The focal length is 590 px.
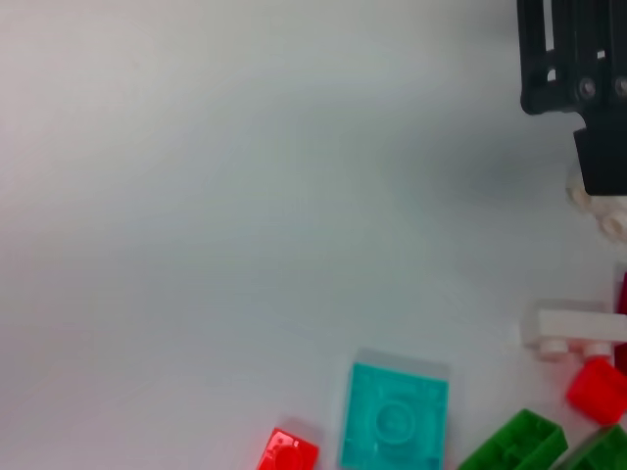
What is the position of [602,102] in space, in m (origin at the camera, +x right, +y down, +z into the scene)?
(0.064, -0.031, 0.136)

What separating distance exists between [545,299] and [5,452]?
18.1 cm

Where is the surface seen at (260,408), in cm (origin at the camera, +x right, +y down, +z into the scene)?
(-1.9, 5.3, 18.7)

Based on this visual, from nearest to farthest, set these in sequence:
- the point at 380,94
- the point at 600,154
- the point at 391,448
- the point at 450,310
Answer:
the point at 600,154 < the point at 391,448 < the point at 450,310 < the point at 380,94

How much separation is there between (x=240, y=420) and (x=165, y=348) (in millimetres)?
33

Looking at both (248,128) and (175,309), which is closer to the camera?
(175,309)

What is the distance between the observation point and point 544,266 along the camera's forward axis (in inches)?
8.60

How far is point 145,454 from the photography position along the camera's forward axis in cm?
17.8

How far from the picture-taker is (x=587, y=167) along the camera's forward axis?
0.145 m

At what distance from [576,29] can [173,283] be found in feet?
0.456

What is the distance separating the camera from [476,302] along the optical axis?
0.688ft

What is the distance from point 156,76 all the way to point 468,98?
4.92 inches

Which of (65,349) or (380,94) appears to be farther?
(380,94)

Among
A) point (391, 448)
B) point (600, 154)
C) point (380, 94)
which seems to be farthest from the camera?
point (380, 94)

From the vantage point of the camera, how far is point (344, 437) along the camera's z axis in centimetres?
18.1

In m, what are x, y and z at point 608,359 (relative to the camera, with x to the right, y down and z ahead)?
(0.097, 0.041, 0.201)

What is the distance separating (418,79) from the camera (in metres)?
0.246

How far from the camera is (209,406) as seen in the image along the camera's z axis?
18.5cm

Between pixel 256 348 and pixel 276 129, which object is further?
pixel 276 129

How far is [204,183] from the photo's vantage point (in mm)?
215

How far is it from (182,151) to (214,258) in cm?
4.4

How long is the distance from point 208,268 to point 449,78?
12.8 centimetres

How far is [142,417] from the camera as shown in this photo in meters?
0.181
